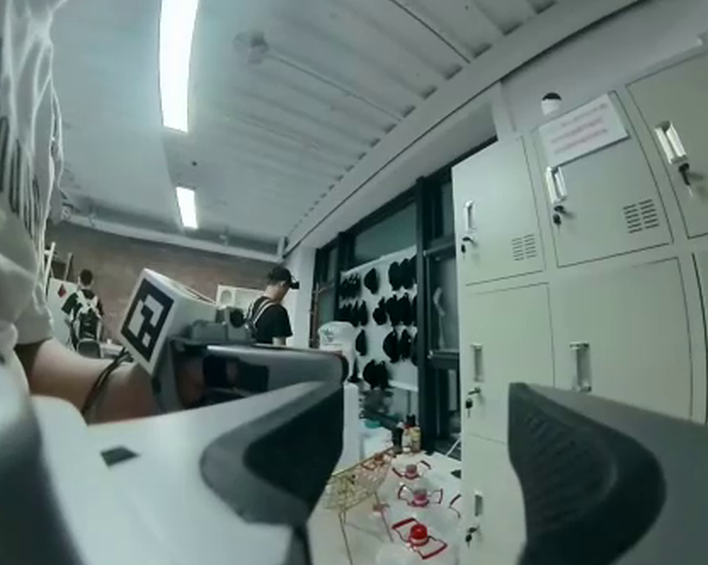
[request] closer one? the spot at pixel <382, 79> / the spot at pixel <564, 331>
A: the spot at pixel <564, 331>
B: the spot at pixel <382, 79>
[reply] A
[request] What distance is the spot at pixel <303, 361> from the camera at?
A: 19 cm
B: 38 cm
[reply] A
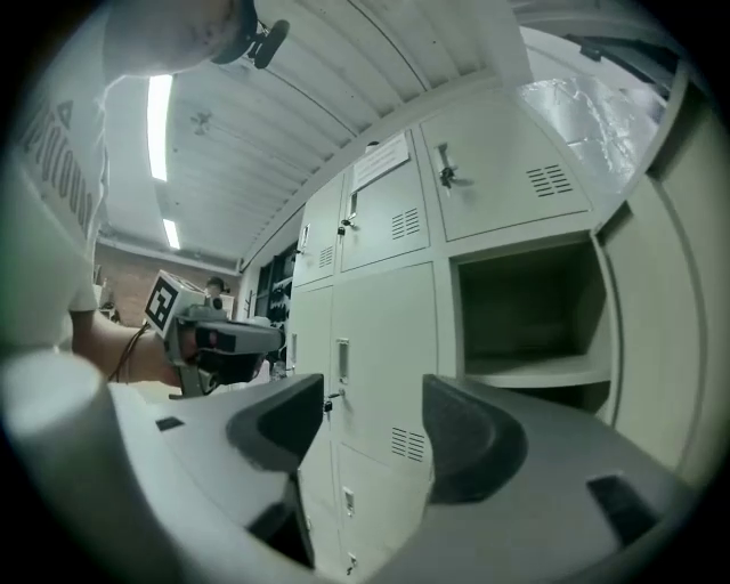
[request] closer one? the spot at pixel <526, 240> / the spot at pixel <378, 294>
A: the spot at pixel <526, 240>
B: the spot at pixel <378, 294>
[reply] A
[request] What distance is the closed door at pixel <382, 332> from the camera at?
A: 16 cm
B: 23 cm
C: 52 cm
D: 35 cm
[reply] D
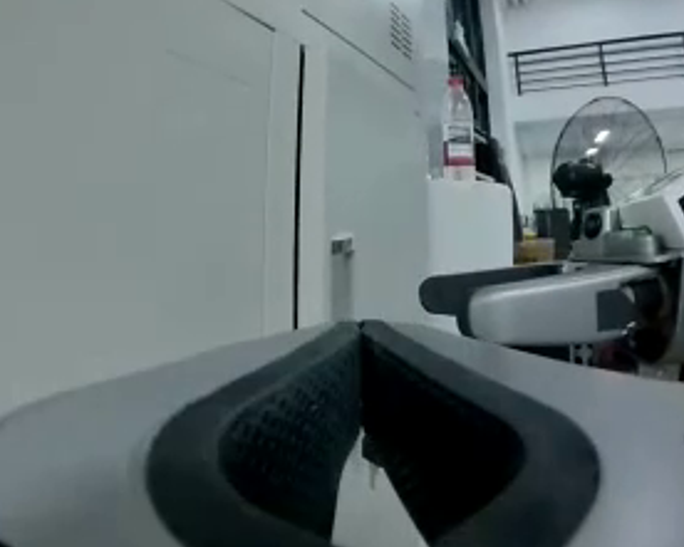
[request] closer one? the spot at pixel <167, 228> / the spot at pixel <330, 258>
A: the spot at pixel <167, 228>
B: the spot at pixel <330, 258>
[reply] A
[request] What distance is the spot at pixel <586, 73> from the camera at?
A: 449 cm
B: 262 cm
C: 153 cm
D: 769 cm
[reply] A
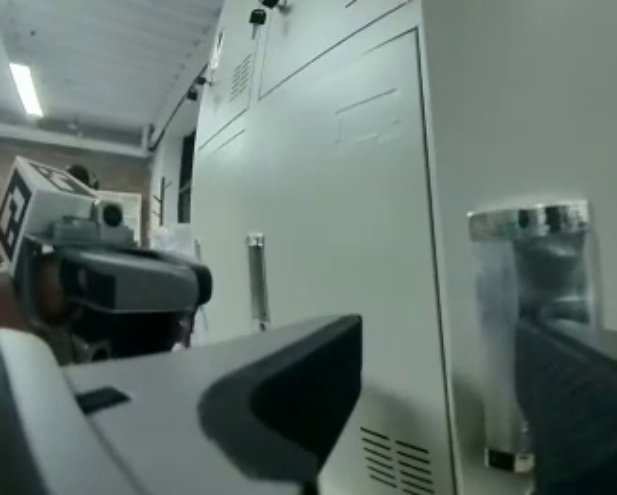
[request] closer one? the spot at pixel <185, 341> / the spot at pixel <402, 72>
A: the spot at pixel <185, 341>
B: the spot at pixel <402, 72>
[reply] B
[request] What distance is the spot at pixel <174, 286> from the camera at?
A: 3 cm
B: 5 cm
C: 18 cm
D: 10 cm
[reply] C
